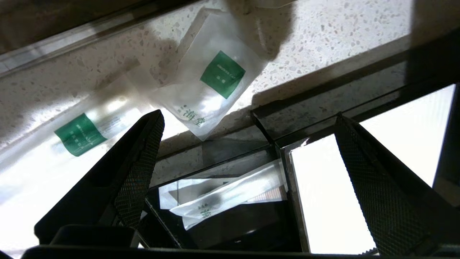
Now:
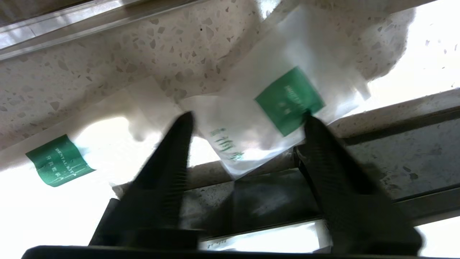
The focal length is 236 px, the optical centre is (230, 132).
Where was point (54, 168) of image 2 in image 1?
[76, 140]
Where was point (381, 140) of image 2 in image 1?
[309, 96]
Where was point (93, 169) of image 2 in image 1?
[106, 138]
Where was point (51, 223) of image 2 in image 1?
hidden
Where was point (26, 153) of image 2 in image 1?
[54, 131]
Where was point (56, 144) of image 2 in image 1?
[76, 121]
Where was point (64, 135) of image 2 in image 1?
[83, 113]
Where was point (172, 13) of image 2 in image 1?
[152, 21]
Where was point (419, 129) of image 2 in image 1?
[334, 86]
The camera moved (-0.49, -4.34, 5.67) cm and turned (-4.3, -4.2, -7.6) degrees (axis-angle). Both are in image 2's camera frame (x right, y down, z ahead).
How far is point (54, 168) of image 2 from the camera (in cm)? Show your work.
In image 1: (76, 140)
Lens distortion: small
Without the rotation = (76, 140) rotated by (4.3, 4.2, 7.6) degrees = (101, 104)
Parallax in y = 104 - 168 = -64 px
Pixels from centre = 104 - 132 = -28 px
Depth = (focal length * move down - pixels from centre * move ahead) / parallax = (236 * (-4.34) - (-28) * 5.67) / (-64) = (-1024.24 - (-158.76)) / (-64) = -865.48 / (-64) = 13.5 cm
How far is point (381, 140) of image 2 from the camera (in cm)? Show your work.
In image 1: (309, 96)
Lens distortion: small
Without the rotation = (309, 96) rotated by (4.3, 4.2, 7.6) degrees = (335, 89)
Parallax in y = 89 - 140 = -51 px
Pixels from centre = 89 - 132 = -43 px
Depth = (focal length * move down - pixels from centre * move ahead) / parallax = (236 * (-4.34) - (-43) * 5.67) / (-51) = (-1024.24 - (-243.81)) / (-51) = -780.43 / (-51) = 15.3 cm
